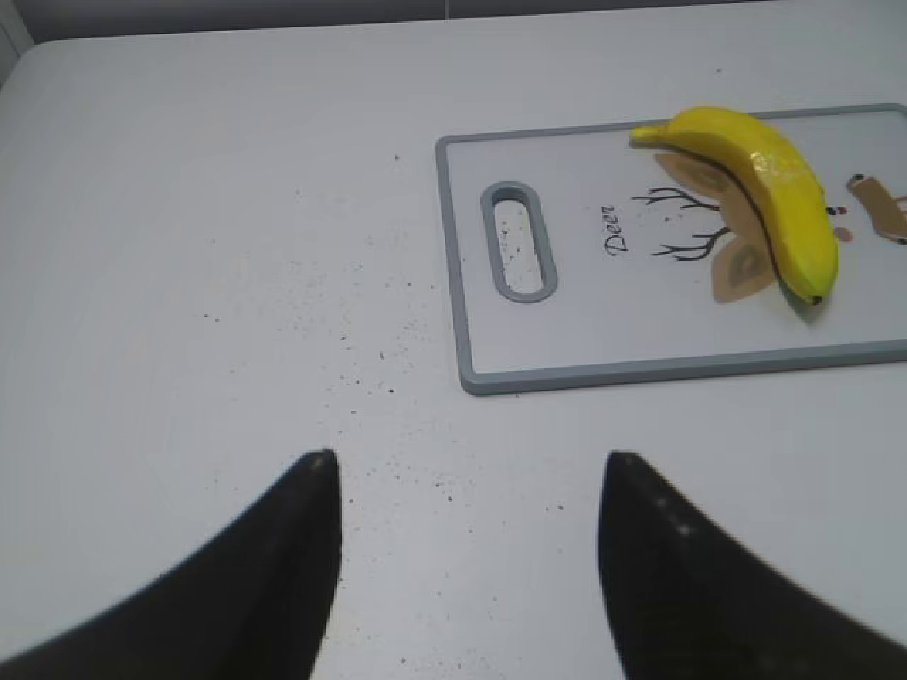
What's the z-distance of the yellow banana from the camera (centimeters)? Approximately 43.1 cm.
